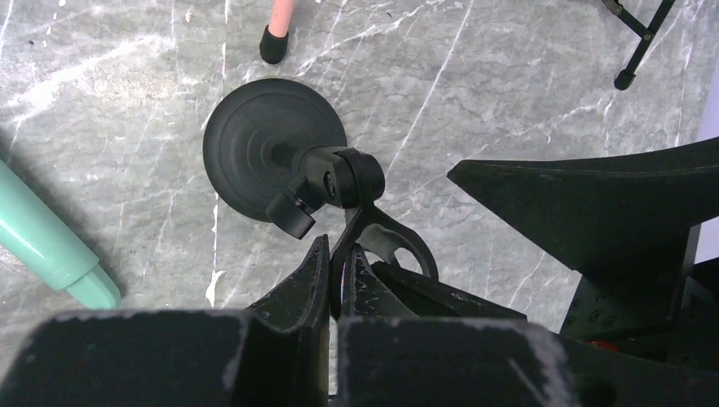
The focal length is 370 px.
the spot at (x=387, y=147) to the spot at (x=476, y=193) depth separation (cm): 16.2
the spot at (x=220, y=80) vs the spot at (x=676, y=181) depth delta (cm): 16.0
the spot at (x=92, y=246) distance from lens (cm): 27.0
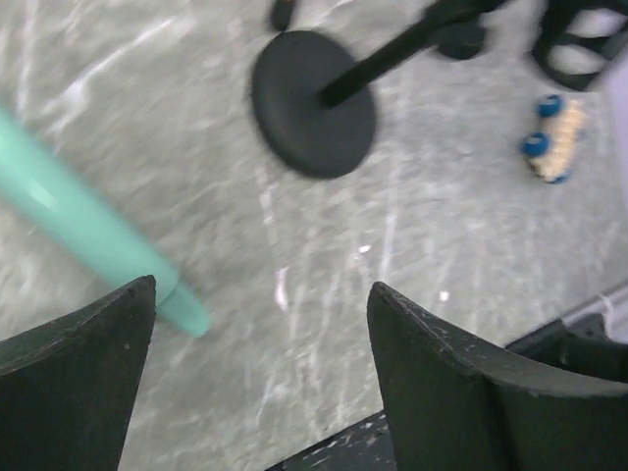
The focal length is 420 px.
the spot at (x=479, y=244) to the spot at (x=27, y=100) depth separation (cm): 22.4
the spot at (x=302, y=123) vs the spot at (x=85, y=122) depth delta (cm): 7.4
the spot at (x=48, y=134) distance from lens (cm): 22.5
